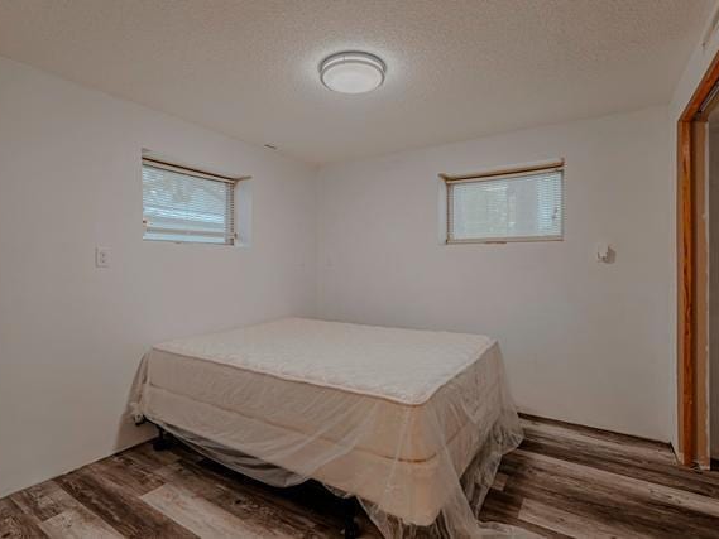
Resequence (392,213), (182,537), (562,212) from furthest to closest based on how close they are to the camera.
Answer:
1. (392,213)
2. (562,212)
3. (182,537)

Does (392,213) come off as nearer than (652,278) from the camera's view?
No

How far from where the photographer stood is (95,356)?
7.47 ft

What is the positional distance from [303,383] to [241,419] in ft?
1.57

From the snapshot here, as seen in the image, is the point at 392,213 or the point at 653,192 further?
the point at 392,213

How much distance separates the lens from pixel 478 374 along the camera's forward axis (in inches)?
85.3

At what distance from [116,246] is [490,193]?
2.85m

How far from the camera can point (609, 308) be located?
2810 mm

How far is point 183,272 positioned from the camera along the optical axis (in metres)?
2.78

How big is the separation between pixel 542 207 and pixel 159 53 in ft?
9.12

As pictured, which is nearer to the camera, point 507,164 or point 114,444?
point 114,444

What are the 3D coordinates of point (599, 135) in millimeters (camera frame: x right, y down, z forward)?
(1682, -942, 2809)

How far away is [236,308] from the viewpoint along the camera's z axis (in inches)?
125

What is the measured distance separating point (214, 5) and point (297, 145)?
1.85 meters

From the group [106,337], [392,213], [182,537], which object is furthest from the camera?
[392,213]

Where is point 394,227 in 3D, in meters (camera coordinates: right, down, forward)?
(0.32, -0.39, 3.65)

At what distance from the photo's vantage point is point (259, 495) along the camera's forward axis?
2.01 metres

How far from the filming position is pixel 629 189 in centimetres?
273

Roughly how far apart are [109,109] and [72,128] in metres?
0.26

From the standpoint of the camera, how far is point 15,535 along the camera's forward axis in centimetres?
167

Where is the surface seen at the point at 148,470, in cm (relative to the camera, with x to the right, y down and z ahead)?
(-123, 117, 223)

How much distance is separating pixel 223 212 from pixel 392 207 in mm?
1522

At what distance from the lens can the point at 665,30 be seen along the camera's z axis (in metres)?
1.80
